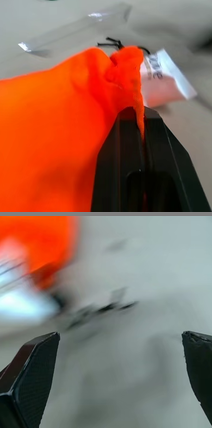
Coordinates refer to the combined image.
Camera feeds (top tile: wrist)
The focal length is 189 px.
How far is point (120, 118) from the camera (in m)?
0.075
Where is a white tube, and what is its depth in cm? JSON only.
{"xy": [165, 81], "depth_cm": 12.7}
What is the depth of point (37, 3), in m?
0.320
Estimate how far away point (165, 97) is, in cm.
13.2
